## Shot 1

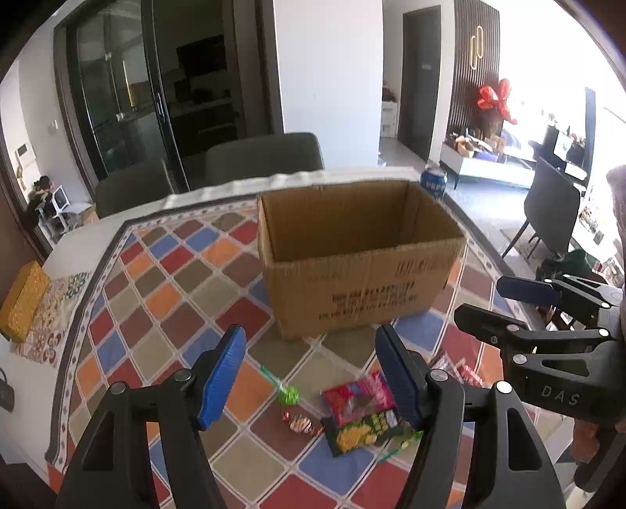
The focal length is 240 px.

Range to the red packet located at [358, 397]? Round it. The camera is 25 cm from the red packet located at [358, 397].
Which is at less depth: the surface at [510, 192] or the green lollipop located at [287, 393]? The green lollipop located at [287, 393] is nearer.
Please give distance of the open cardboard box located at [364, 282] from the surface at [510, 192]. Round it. Approximately 317 cm.
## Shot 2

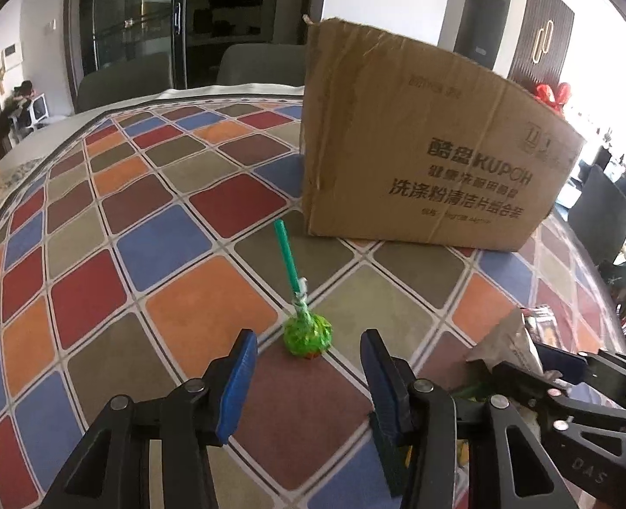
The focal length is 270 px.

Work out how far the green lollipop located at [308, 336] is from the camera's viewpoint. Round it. It's about 13 cm away.
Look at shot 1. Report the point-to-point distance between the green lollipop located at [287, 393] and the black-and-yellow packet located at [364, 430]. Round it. Just about 10 cm.
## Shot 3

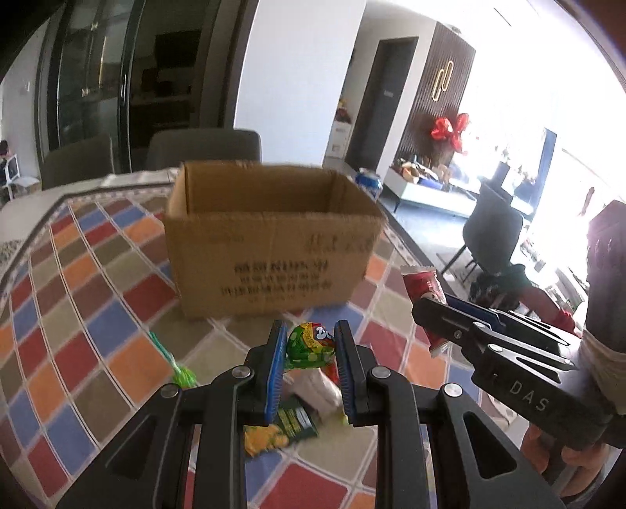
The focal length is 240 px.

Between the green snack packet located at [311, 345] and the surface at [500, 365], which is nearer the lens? That would be the surface at [500, 365].
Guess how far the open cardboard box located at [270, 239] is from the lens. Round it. That's 22 cm.
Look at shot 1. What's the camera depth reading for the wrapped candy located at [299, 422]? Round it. It's about 23 cm away.
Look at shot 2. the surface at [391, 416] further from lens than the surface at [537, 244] Nope.
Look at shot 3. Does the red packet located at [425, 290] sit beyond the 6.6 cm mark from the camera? Yep.
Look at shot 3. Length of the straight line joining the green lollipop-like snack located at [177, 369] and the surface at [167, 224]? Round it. Estimated: 14 cm.
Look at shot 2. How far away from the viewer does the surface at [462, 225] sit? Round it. 19 cm or so.
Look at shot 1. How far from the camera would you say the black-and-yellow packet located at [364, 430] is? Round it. 22 cm, roughly.
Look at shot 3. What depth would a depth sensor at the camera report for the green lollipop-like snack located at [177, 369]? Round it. Around 20 cm.
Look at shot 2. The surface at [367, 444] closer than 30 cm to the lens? Yep.
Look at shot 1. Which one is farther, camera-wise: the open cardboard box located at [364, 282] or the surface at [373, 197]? The surface at [373, 197] is further.
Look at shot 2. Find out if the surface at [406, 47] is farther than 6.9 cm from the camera Yep.
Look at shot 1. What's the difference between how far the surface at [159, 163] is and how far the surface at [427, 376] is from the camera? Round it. Close to 62 cm.
